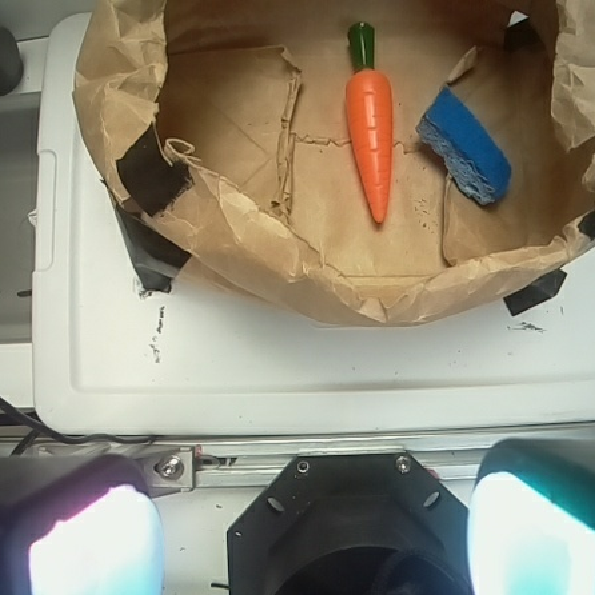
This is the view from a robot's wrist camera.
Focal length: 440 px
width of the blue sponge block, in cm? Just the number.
3.0
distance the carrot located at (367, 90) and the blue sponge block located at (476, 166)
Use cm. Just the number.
8.3
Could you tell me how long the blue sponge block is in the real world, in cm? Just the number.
7.1
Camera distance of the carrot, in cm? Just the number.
27.0
